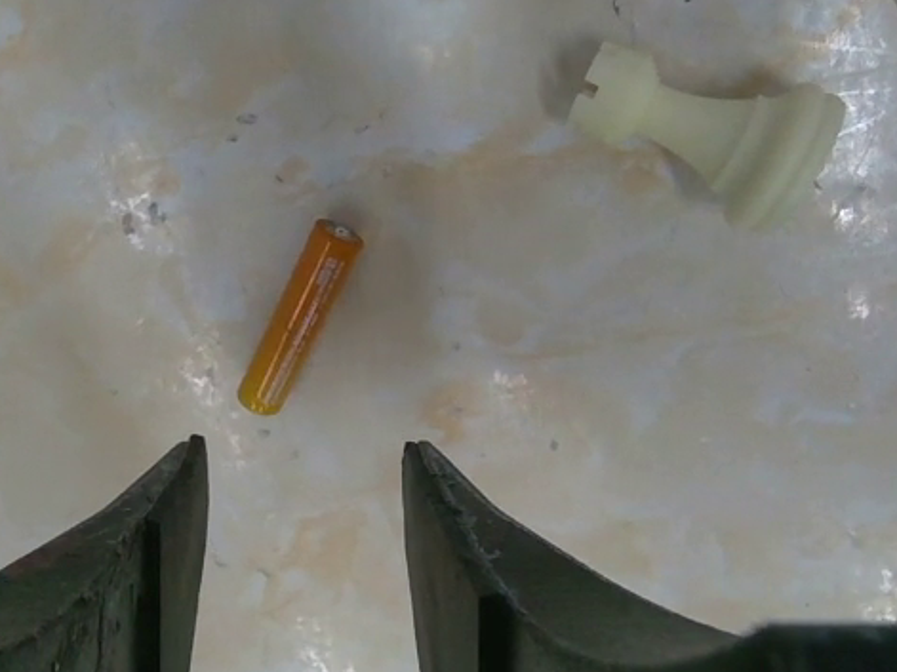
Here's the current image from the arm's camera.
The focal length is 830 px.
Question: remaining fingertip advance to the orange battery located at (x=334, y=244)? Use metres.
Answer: 0.036 metres

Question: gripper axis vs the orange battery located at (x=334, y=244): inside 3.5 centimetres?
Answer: yes

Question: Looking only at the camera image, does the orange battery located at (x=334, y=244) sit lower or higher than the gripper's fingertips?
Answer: higher

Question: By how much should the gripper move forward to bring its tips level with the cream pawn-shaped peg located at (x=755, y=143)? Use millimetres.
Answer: 25 millimetres

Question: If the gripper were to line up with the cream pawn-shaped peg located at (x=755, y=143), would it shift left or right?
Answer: right

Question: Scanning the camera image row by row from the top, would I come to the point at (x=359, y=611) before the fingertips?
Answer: no

